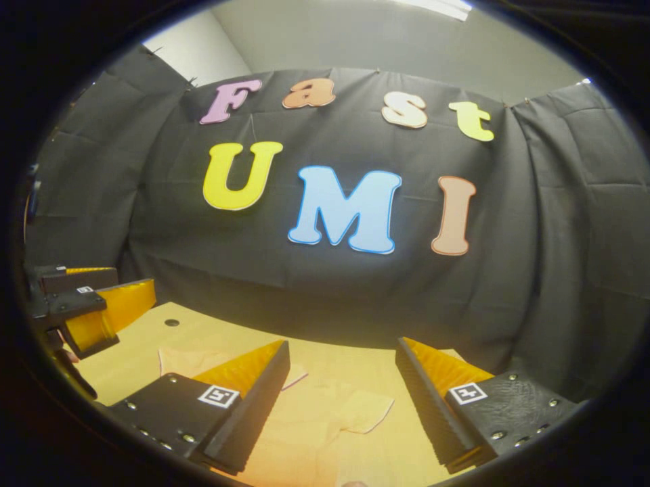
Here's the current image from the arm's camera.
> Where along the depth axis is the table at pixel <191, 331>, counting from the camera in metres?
about 0.533 meters
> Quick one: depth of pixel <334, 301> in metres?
about 0.660 meters
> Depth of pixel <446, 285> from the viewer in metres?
about 0.623 meters
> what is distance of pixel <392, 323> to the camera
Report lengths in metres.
about 0.639 meters
